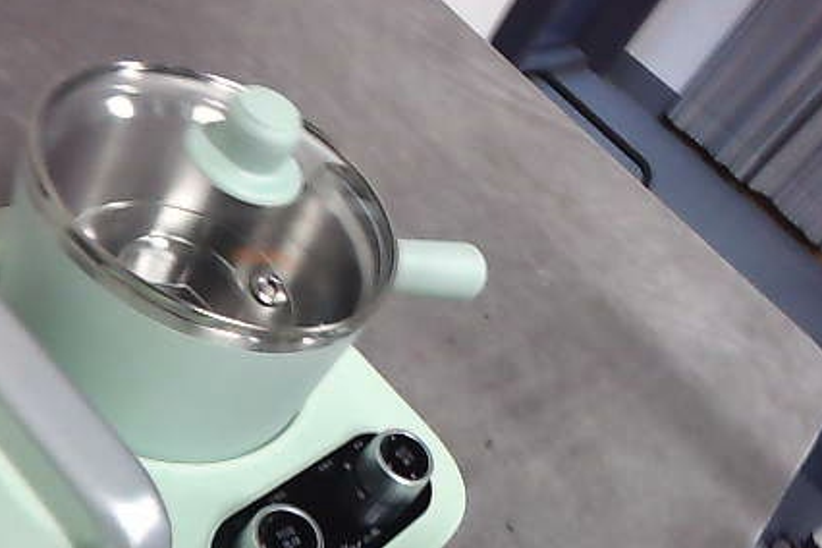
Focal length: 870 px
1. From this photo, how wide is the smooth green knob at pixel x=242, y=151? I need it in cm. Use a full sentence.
The span of the smooth green knob at pixel x=242, y=151 from edge to edge is 4.2 cm.
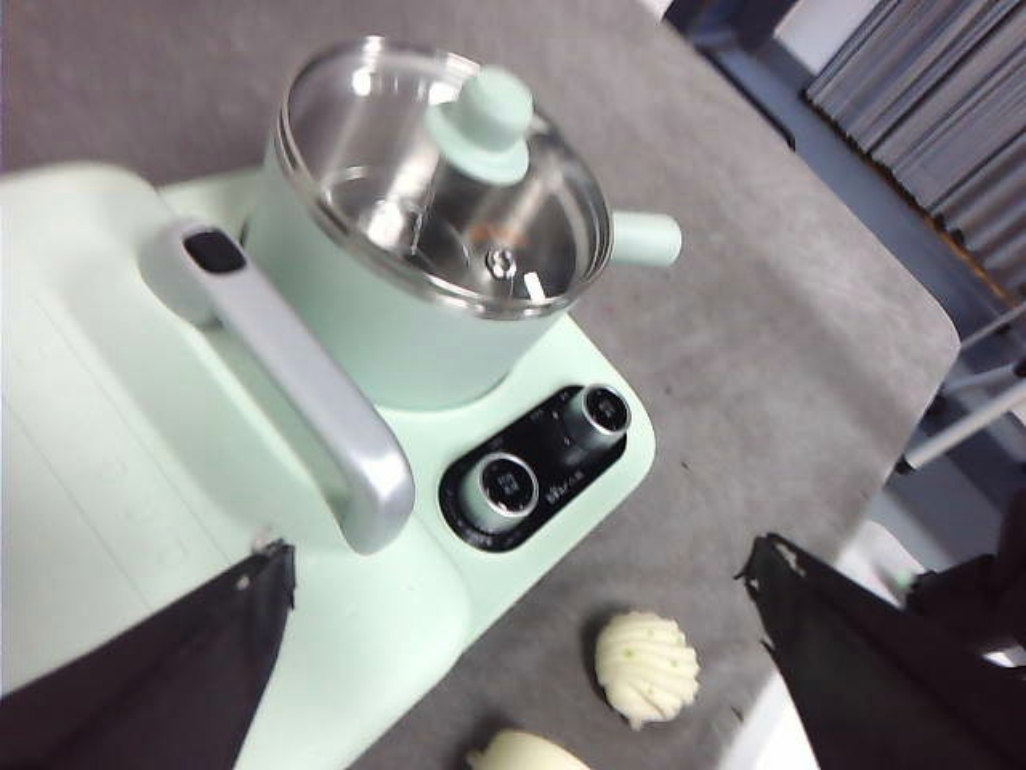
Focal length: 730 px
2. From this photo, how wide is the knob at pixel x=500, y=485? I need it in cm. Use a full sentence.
The span of the knob at pixel x=500, y=485 from edge to edge is 3.6 cm.
